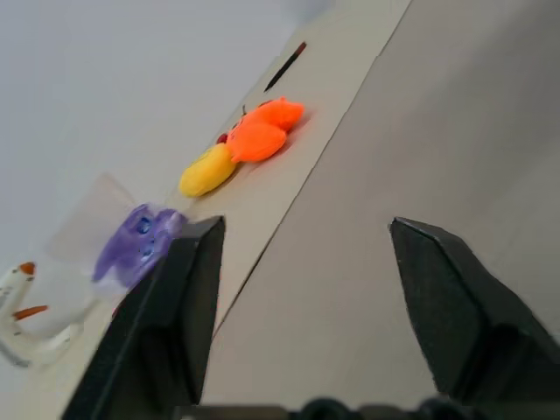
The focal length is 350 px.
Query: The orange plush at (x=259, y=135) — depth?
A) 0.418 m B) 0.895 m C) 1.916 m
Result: A) 0.418 m
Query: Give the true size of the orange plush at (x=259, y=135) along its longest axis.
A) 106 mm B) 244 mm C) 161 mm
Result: A) 106 mm
